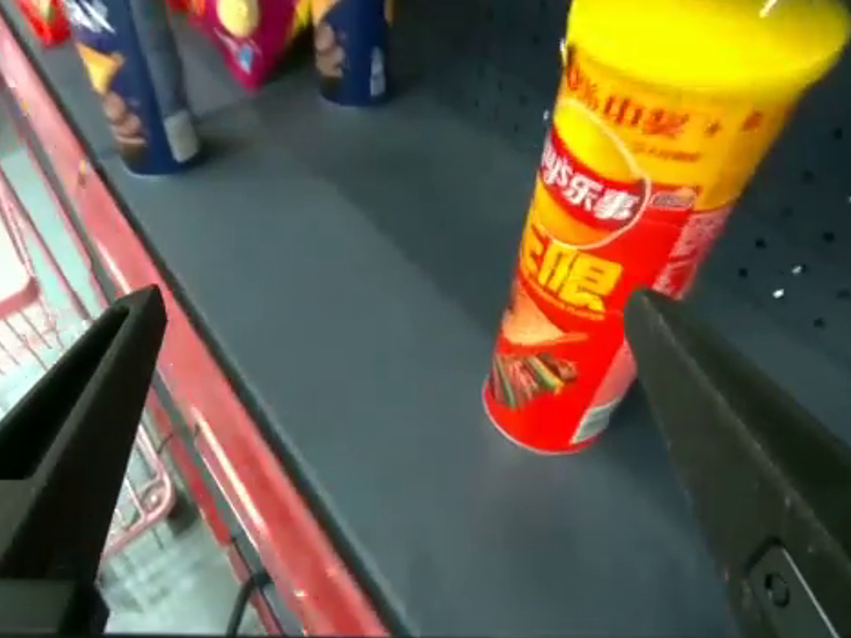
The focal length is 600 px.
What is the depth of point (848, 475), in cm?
7.8
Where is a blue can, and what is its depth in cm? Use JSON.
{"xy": [122, 33], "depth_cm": 37.1}
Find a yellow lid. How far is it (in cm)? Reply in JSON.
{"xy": [720, 46], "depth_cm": 14.4}
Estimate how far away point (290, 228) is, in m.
0.425
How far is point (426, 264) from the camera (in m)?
0.400
